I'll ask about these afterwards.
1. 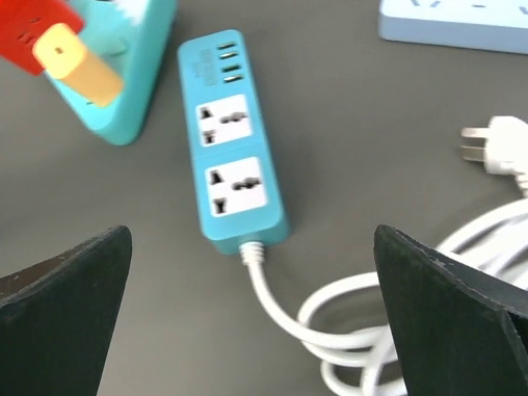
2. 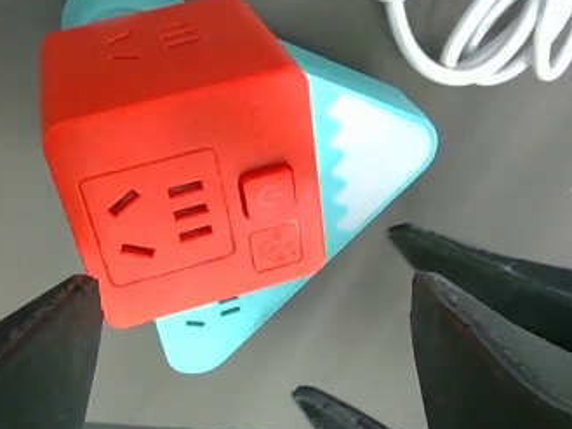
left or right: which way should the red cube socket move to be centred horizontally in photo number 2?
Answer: Right.
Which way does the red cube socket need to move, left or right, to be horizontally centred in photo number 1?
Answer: Right.
